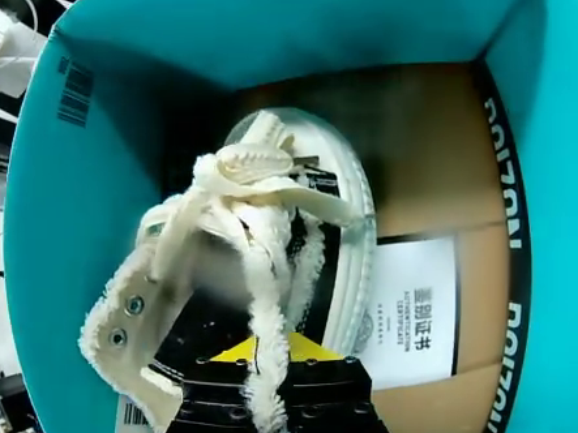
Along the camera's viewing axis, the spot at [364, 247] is 135 mm out.
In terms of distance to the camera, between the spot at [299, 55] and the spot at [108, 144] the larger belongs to the spot at [299, 55].
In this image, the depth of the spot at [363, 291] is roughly 131 mm.
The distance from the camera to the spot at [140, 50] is 136 mm.
